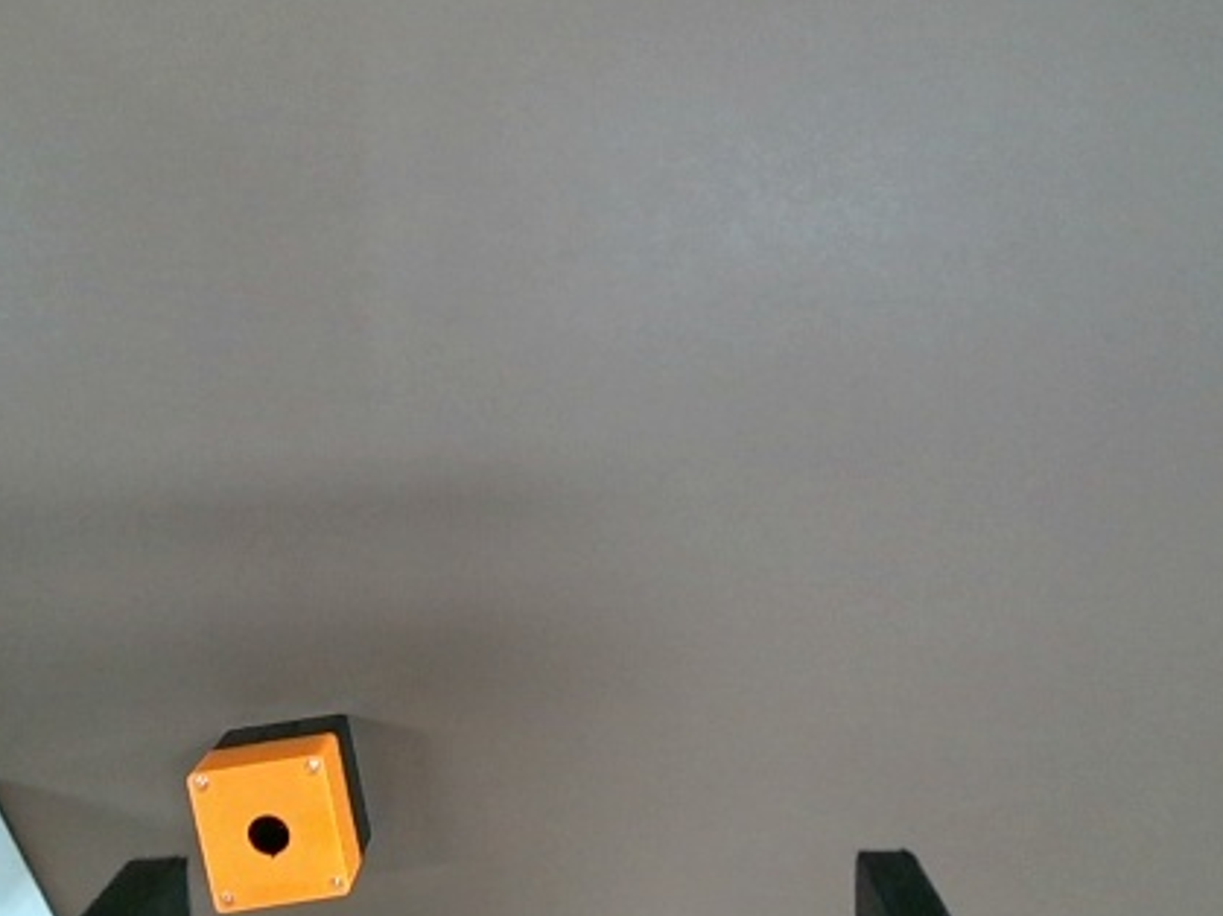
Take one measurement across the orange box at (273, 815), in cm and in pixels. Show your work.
Real span ≈ 8.5 cm
Edge pixels: (199, 831), (362, 798)
Span in pixels = √((362 − 199)² + (831 − 798)²) = 166 px
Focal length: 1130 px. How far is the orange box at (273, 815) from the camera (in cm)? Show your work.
Depth = focal length × real span ÷ span in pixels = 1130 × 8.5 ÷ 166 = 57.9 cm
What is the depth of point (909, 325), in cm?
61.2
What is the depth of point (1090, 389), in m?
0.617
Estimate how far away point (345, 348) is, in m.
0.613
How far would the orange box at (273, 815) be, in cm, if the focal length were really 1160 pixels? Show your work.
Depth = focal length × real span ÷ span in pixels = 1160 × 8.5 ÷ 166 = 59.4 cm
